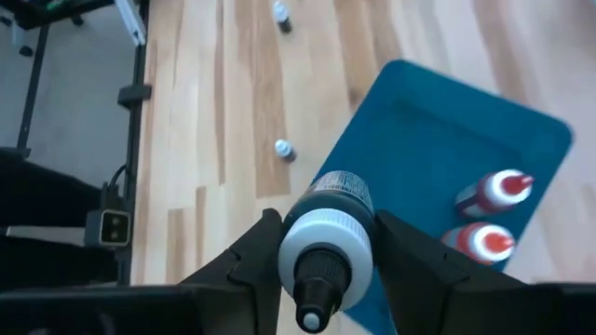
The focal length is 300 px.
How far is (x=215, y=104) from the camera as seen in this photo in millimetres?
447

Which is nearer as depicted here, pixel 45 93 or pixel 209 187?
pixel 209 187

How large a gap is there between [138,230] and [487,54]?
0.515m

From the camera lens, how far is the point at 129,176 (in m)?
0.447

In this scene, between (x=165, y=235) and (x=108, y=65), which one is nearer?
(x=165, y=235)

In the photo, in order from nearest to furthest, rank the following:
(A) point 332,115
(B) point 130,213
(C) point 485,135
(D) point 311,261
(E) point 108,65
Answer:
1. (D) point 311,261
2. (C) point 485,135
3. (A) point 332,115
4. (B) point 130,213
5. (E) point 108,65

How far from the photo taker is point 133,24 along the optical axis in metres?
0.502

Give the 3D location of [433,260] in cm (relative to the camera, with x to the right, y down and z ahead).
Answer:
(3.0, 2.0, 6.8)

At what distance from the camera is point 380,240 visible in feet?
0.305

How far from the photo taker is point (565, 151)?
26.4 cm

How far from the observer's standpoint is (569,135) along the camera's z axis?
0.267m

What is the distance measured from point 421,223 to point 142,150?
402mm

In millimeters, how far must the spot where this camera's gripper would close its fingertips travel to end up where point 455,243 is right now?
212

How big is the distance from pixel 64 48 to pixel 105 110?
60.5 centimetres

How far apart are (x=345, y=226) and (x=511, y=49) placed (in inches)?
16.20

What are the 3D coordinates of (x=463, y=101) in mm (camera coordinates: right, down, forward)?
(173, -72, 317)

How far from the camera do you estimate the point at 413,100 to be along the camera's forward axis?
0.358 m

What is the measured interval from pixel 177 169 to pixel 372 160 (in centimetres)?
27.1

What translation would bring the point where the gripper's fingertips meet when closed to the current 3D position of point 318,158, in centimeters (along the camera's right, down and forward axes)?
(1.5, -3.3, 27.9)

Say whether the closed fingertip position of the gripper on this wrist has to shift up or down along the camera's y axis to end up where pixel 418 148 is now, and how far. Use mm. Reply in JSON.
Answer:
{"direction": "up", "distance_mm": 44}

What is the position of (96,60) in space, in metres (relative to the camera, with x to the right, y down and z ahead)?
(-1.171, -0.628, 1.727)

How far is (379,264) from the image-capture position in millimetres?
95

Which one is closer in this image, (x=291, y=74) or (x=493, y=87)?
(x=493, y=87)

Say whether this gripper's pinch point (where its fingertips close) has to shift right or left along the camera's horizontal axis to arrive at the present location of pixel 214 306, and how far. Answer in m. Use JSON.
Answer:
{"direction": "left", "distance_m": 0.022}

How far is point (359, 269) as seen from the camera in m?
0.081

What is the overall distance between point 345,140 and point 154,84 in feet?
1.116

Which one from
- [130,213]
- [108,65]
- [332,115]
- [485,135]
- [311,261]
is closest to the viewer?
[311,261]
